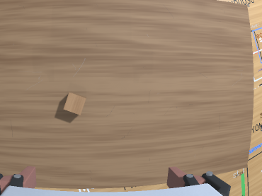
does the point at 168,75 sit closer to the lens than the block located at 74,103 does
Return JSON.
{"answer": false}
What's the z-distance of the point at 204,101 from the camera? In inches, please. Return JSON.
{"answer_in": 12.1}
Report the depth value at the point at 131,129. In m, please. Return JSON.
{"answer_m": 0.291}
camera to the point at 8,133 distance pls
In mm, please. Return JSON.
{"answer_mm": 260}
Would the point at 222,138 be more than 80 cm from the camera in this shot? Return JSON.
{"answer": false}
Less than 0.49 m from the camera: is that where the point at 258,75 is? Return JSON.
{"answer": true}
